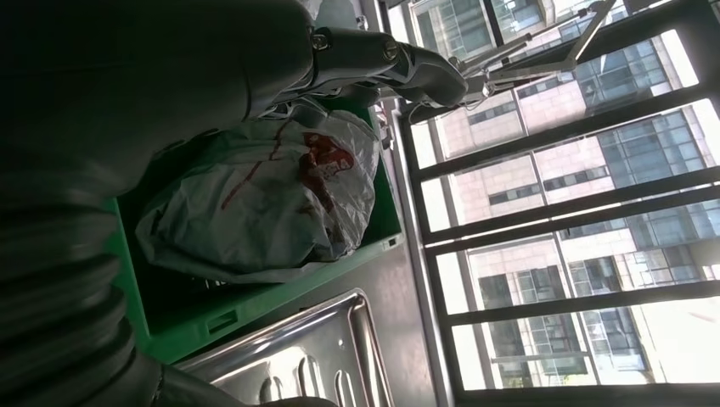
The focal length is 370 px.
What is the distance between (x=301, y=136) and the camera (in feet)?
1.091
